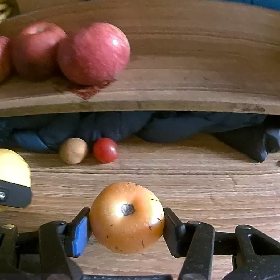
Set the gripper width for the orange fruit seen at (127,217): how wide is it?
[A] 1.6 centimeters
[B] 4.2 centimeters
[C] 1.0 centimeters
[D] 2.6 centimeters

B

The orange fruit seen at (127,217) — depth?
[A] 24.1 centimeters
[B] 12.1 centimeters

B

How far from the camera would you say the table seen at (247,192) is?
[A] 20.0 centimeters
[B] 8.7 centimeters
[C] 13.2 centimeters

A

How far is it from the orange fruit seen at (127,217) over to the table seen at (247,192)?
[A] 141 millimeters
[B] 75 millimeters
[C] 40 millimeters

A

